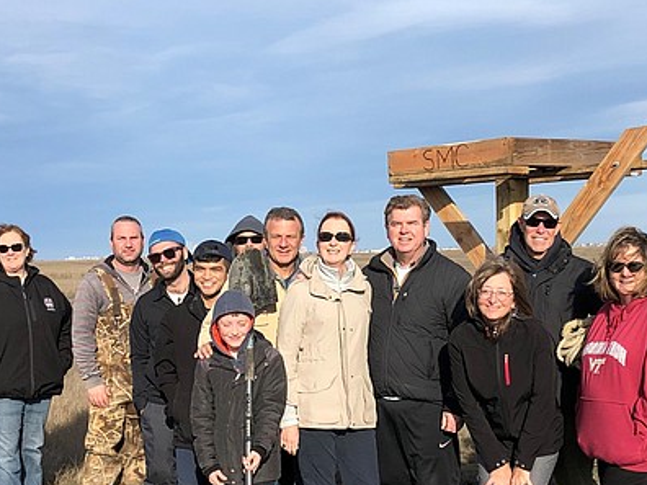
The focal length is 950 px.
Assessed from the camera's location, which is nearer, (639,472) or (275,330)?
(639,472)

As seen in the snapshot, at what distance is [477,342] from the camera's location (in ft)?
16.7

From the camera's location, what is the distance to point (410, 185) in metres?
7.63

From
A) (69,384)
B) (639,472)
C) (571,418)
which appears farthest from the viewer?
(69,384)

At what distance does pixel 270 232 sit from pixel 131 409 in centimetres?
163

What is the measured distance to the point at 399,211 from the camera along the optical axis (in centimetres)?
549

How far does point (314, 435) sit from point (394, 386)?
21.0 inches

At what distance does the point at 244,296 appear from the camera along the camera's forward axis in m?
5.15

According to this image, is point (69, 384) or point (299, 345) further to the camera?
point (69, 384)

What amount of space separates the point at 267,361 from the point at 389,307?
81 centimetres

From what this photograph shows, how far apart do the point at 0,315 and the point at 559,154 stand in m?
4.14

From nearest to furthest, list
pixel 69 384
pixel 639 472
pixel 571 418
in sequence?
pixel 639 472 < pixel 571 418 < pixel 69 384

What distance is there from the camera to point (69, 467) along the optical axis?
8617 mm

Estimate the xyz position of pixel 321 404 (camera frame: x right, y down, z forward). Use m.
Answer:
(-0.02, 0.91, 5.40)

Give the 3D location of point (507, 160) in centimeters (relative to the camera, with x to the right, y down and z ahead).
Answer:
(127, -58, 688)

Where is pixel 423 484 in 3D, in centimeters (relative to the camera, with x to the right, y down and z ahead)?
(56, 138, 558)

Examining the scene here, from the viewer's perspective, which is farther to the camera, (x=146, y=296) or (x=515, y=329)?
(x=146, y=296)

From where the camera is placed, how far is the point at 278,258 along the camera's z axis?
608 cm

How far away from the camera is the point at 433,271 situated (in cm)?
552

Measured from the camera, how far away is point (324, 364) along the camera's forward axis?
17.8ft

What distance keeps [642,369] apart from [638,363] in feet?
0.12

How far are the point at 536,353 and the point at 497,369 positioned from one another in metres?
0.21

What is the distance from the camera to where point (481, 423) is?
16.7ft
